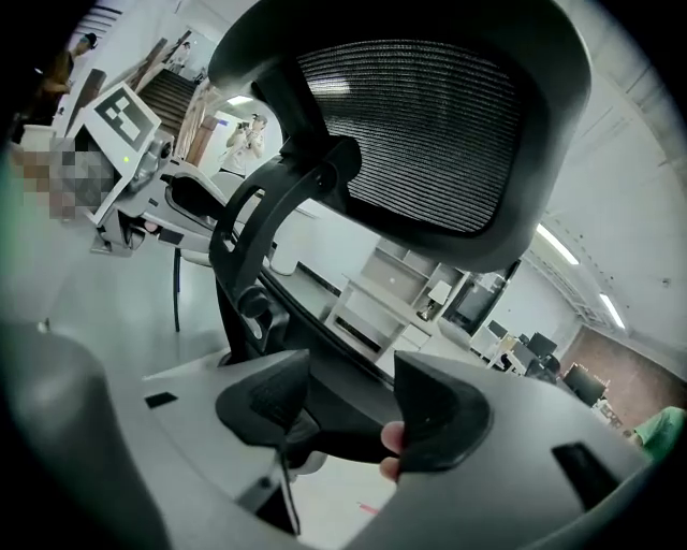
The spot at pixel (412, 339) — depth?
Depth: 123.6 centimeters.
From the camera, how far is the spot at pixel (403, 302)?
The depth is 155.7 centimeters.
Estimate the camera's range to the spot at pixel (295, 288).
About 168.8 centimeters.
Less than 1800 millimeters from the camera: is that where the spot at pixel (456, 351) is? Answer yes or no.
No
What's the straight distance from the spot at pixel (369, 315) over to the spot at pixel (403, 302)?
I get 38.1 centimeters.
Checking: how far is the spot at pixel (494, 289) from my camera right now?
The spot at pixel (494, 289) sits about 345.7 centimeters away.
